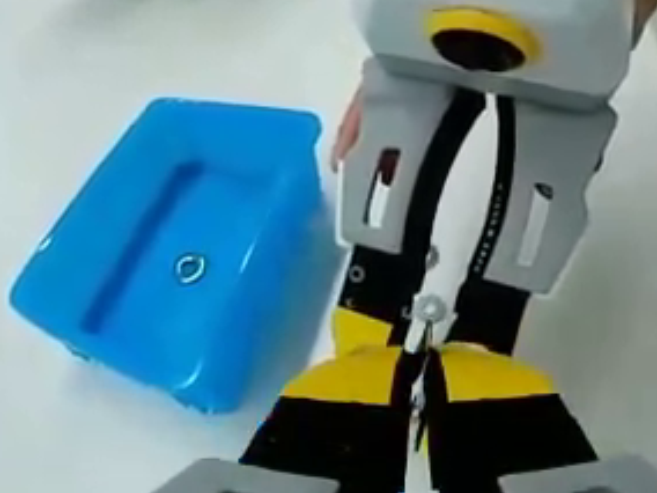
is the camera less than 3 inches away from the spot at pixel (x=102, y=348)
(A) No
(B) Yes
(A) No
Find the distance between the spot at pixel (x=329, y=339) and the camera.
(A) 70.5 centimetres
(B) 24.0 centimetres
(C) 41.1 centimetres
(B) 24.0 centimetres
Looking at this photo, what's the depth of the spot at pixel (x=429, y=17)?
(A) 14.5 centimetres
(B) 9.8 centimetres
(B) 9.8 centimetres
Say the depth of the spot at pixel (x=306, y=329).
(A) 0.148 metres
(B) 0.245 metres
(B) 0.245 metres
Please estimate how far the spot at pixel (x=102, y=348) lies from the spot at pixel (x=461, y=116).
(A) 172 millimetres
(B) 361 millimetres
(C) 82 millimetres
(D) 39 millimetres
(A) 172 millimetres
